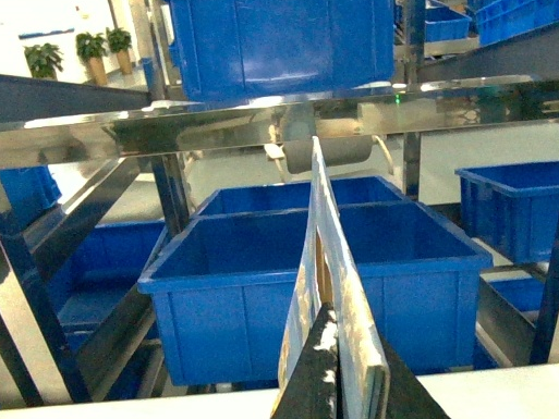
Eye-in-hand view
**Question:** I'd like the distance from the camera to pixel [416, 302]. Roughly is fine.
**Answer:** Around 58 centimeters.

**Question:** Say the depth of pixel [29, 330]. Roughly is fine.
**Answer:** Around 52 centimeters.

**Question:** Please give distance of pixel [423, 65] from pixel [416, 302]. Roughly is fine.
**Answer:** Around 63 centimeters.

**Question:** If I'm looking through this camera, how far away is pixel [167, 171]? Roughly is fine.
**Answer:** Around 114 centimeters.

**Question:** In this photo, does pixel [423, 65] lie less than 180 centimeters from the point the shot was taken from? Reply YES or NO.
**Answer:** YES.

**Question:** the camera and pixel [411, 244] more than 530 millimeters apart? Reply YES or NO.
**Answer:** YES.

